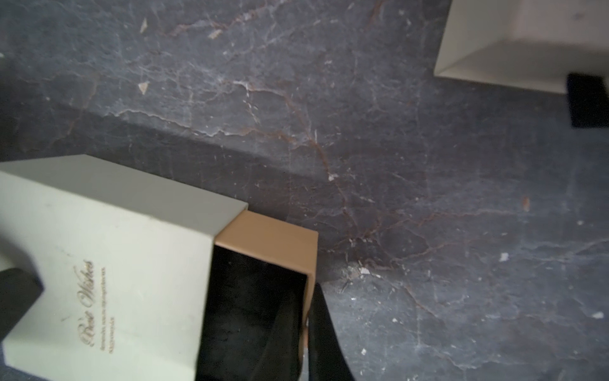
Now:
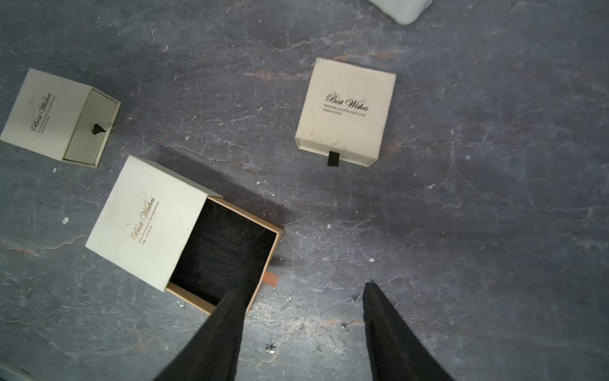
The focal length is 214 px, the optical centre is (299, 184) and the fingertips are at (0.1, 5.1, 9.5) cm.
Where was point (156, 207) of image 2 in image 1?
[104, 280]
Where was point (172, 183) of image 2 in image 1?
[115, 220]
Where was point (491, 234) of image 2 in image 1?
out of view
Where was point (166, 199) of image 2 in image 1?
[117, 261]
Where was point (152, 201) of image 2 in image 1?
[89, 267]
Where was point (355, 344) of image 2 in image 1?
out of view
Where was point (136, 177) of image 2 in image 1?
[29, 217]
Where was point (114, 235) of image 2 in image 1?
[49, 340]
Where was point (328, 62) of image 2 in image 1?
out of view
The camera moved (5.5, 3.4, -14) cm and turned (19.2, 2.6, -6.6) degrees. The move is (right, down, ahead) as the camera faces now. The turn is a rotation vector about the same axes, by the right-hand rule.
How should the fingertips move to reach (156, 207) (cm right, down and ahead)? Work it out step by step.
Same point in image 1: (104, 280)
Lens distortion: small
With the camera's turn undone = (104, 280) rotated by (-19.2, -2.6, 6.6) degrees = (18, 360)
Disparity in y = 360 - 207 = 153 px
Pixels from centre = 360 - 184 = 176 px
Depth = (focal length * move down - pixels from centre * move ahead) / disparity = (214 * 3.4 - 176 * (-14)) / 153 = (727.6 - (-2464)) / 153 = 3191.6 / 153 = 20.9 cm
Right of the camera ≈ -14.1 cm
Down from the camera ≈ 2.1 cm
From the fingertips = (right, down, depth) - fingertips = (-14.1, 2.1, 20.9) - (0.1, 5.1, 9.5) = (-14.2, -3.0, 11.4) cm
Would the fingertips close on that exact spot? no
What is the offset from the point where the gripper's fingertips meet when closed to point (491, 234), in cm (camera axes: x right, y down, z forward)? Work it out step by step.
Same point in image 1: out of view, so can't triangulate
Depth ≈ 21.6 cm
Right of the camera ≈ 19.5 cm
Down from the camera ≈ 4.7 cm
From the fingertips = (right, down, depth) - fingertips = (19.5, 4.7, 21.6) - (0.1, 5.1, 9.5) = (19.4, -0.4, 12.1) cm
Would the fingertips close on that exact spot? no
